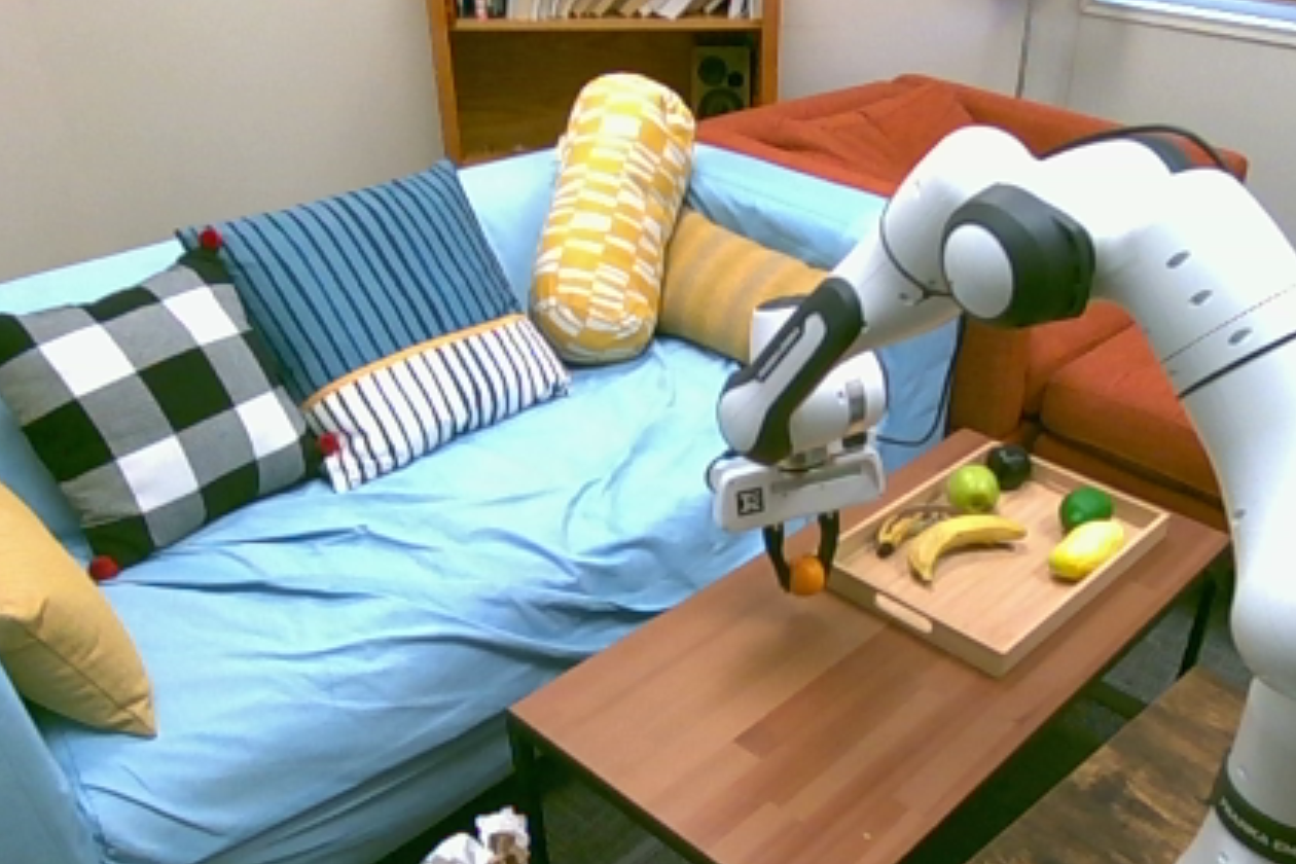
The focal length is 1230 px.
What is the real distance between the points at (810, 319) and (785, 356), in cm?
4.9
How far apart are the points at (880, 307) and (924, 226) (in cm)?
8.5
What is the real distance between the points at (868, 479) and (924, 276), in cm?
41.5
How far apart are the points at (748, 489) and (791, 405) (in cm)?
23.5
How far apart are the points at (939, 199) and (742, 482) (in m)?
0.465
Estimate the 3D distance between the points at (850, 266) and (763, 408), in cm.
17.0
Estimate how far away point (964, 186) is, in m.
0.945
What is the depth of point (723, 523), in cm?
137.1
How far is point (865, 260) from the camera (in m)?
1.046
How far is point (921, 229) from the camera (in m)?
0.987
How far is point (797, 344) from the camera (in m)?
1.104
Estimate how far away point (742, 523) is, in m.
1.378
